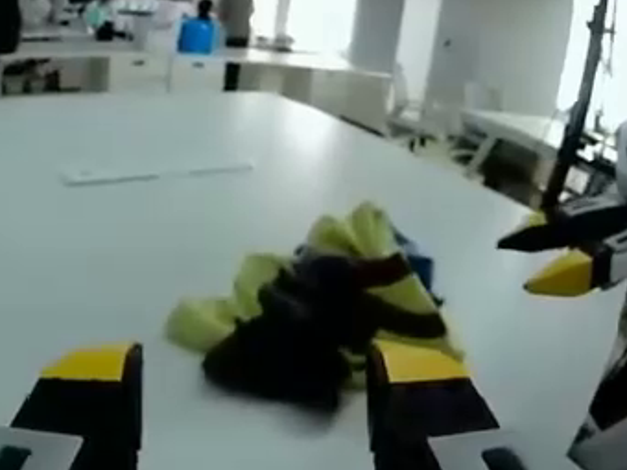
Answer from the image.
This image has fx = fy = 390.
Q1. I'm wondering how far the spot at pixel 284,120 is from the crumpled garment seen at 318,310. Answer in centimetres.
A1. 73.7cm

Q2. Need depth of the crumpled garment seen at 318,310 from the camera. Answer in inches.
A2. 10.9in

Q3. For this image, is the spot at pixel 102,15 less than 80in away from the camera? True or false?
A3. false

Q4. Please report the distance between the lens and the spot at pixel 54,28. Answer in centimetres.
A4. 435.8cm

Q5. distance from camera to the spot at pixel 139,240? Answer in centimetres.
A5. 37.5cm

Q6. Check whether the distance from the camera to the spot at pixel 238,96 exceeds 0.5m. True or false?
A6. true

